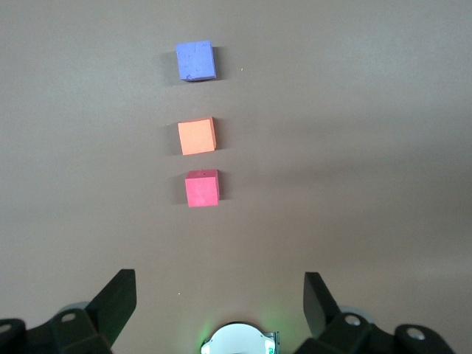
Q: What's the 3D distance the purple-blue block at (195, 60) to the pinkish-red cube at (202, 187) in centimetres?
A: 23.1
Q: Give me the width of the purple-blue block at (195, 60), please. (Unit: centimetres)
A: 6.2
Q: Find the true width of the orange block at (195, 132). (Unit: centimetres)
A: 6.4
